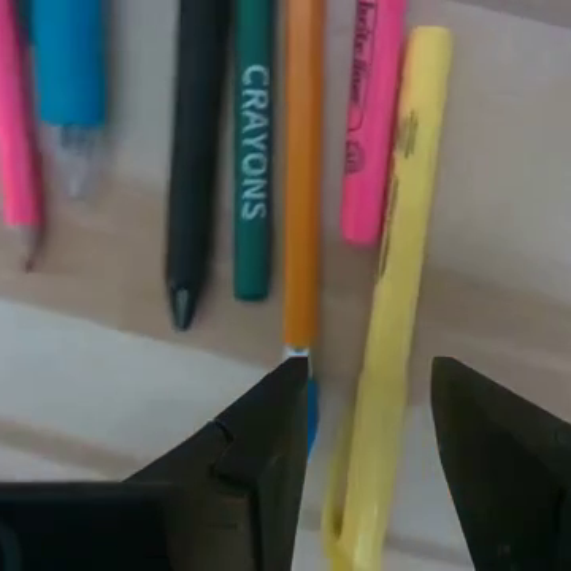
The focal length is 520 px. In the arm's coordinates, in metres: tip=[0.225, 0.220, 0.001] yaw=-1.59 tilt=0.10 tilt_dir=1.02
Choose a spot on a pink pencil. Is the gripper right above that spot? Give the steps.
Pink pencil: pixel (8, 118)
Where the gripper would land: (371, 354)
Offset right in the picture ≈ -0.082 m
Offset up in the picture ≈ 0.052 m
Picture right, in the arm's axes = (cos(yaw), sin(yaw)) = (cos(-1.59), sin(-1.59)) = (-0.019, -1.000)
Picture up, in the arm's axes = (-sin(yaw), cos(yaw)) = (1.000, -0.019)
Move = offset right × picture right + offset up × picture up = -0.082 × (-0.019, -1.000) + 0.052 × (1.000, -0.019) = (0.054, 0.081) m
Target = tip + move = (0.225, 0.220) + (0.054, 0.081) = (0.279, 0.301) m
Distance to move = √(0.054² + 0.081²) = 0.097 m
Lined up (within 0.02 m)? 0.097 ≥ 0.02, so no
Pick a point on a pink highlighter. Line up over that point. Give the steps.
Pink highlighter: pixel (371, 118)
Where the gripper would land: (371, 354)
Offset right in the picture ≈ -0.002 m
Offset up in the picture ≈ 0.052 m
Picture right, in the arm's axes = (cos(yaw), sin(yaw)) = (cos(-1.59), sin(-1.59)) = (-0.019, -1.000)
Picture up, in the arm's axes = (-sin(yaw), cos(yaw)) = (1.000, -0.019)
Move = offset right × picture right + offset up × picture up = -0.002 × (-0.019, -1.000) + 0.052 × (1.000, -0.019) = (0.052, 0.001) m
Target = tip + move = (0.225, 0.220) + (0.052, 0.001) = (0.277, 0.221) m
Distance to move = √(0.052² + 0.001²) = 0.052 m
Already lined up (within 0.02 m)? 0.052 ≥ 0.02, so no
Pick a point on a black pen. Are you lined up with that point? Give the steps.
Black pen: pixel (194, 159)
Where the gripper would land: (371, 354)
Offset right in the picture ≈ -0.040 m
Offset up in the picture ≈ 0.043 m
Picture right, in the arm's axes = (cos(yaw), sin(yaw)) = (cos(-1.59), sin(-1.59)) = (-0.019, -1.000)
Picture up, in the arm's axes = (-sin(yaw), cos(yaw)) = (1.000, -0.019)
Move = offset right × picture right + offset up × picture up = -0.040 × (-0.019, -1.000) + 0.043 × (1.000, -0.019) = (0.044, 0.039) m
Target = tip + move = (0.225, 0.220) + (0.044, 0.039) = (0.269, 0.259) m
Distance to move = √(0.044² + 0.039²) = 0.059 m
Lined up (within 0.02 m)? 0.059 ≥ 0.02, so no
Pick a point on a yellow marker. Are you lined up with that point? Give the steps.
Yellow marker: pixel (387, 302)
Where the gripper would land: (371, 354)
Offset right in the picture ≈ 0.003 m
Offset up in the picture ≈ 0.013 m
Picture right, in the arm's axes = (cos(yaw), sin(yaw)) = (cos(-1.59), sin(-1.59)) = (-0.019, -1.000)
Picture up, in the arm's axes = (-sin(yaw), cos(yaw)) = (1.000, -0.019)
Move = offset right × picture right + offset up × picture up = 0.003 × (-0.019, -1.000) + 0.013 × (1.000, -0.019) = (0.013, -0.003) m
Target = tip + move = (0.225, 0.220) + (0.013, -0.003) = (0.238, 0.217) m
Distance to move = √(0.013² + (-0.003)²) = 0.013 m
Lined up (within 0.02 m)? 0.013 < 0.02, so yes
